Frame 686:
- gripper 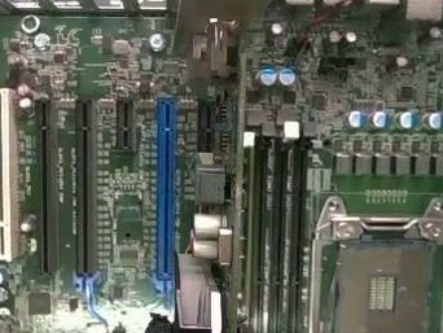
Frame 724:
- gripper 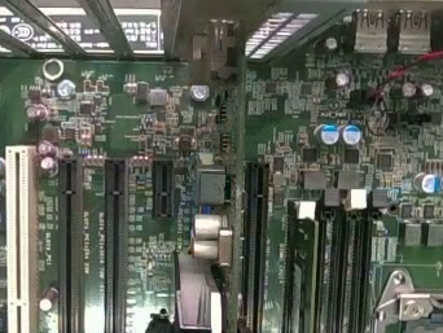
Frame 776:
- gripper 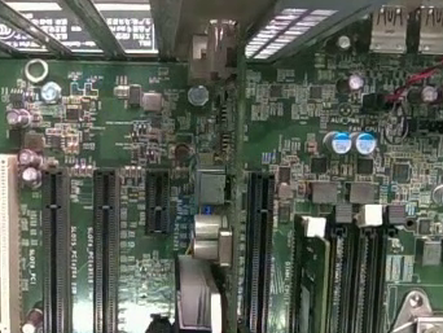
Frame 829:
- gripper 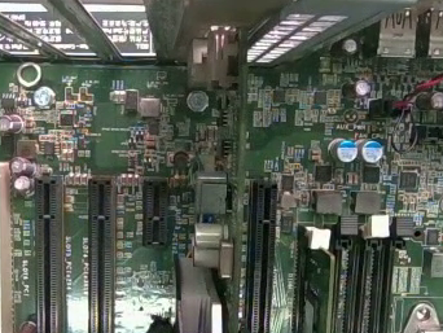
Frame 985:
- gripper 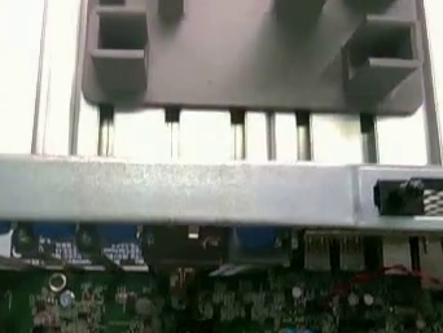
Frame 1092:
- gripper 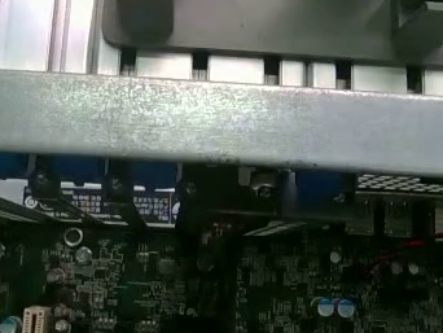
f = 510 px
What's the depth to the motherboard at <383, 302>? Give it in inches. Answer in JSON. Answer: {"answer_in": 9.8}
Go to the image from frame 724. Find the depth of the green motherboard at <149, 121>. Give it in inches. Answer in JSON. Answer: {"answer_in": 8.8}
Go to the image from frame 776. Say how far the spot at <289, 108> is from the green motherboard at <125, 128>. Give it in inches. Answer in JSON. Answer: {"answer_in": 2.6}
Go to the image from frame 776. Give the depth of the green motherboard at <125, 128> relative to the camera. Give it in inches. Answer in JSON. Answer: {"answer_in": 8.0}
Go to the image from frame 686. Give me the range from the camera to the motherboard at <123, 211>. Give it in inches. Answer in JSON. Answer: {"answer_in": 10.3}
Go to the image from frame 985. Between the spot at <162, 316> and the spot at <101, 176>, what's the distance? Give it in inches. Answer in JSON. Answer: {"answer_in": 6.2}
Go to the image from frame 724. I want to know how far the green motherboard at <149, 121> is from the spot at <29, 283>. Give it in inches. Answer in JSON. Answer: {"answer_in": 3.4}
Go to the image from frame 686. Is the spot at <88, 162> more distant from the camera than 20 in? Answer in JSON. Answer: {"answer": false}
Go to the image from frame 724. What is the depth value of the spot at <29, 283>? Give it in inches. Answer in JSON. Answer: {"answer_in": 8.3}
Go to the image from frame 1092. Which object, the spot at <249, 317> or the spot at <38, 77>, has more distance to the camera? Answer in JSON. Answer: {"answer": "spot at <249, 317>"}
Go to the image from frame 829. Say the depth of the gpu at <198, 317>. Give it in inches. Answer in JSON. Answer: {"answer_in": 5.4}
